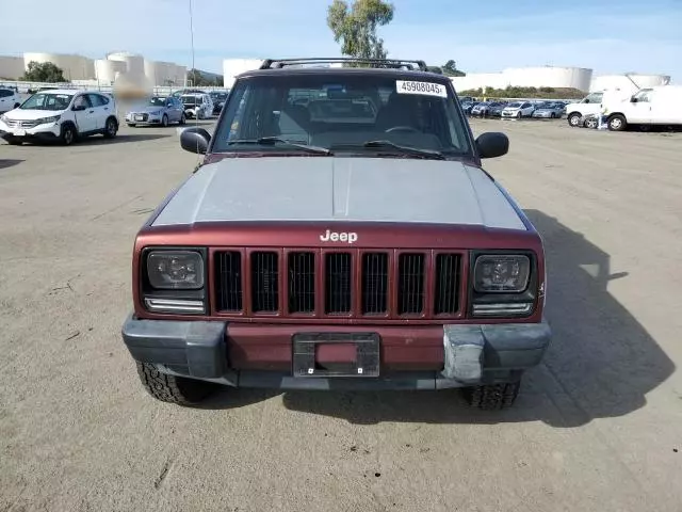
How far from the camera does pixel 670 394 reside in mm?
3619

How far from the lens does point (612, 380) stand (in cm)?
377

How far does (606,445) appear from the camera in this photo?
10.1 feet

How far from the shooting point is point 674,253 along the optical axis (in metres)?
6.71

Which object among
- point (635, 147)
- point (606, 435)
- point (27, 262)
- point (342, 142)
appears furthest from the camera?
point (635, 147)

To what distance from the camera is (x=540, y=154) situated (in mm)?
17609

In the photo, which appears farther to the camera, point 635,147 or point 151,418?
point 635,147

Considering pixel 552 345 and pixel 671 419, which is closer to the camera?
pixel 671 419

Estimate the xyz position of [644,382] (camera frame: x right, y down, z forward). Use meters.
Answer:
(1.93, 0.80, 3.75)

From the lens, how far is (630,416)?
336cm

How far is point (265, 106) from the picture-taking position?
418 centimetres

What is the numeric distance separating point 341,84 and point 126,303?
8.34 ft

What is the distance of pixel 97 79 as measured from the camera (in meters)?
52.9

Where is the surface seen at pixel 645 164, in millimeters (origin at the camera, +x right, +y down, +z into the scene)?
(7625, -2283, 14781)

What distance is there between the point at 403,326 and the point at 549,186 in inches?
375

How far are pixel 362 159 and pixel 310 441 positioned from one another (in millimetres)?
1701

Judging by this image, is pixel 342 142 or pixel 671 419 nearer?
pixel 671 419

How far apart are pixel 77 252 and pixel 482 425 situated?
494 cm

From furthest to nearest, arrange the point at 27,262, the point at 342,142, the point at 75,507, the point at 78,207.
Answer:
the point at 78,207 > the point at 27,262 > the point at 342,142 > the point at 75,507

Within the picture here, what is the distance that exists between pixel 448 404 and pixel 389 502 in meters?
0.96

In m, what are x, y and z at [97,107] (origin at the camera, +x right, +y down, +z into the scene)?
(-8.24, -5.03, 19.95)

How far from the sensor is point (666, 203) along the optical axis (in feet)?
31.5

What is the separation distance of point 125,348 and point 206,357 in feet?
5.62
